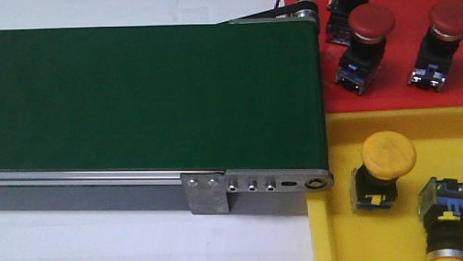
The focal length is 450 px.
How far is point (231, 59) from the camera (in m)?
0.386
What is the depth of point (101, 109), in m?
0.372
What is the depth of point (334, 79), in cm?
45.3
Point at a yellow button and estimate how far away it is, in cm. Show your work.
Position in the image: (388, 152)
Edges: (365, 166), (411, 143)
Size in the image = sqrt((411 - 365)**2 + (166 - 143)**2) = 51 px
Physical size ~ 3.7 cm
Depth = focal length * physical size / size in the image = 450 * 3.7 / 51 = 32.6 cm
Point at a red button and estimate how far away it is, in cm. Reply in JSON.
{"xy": [453, 17], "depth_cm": 37.4}
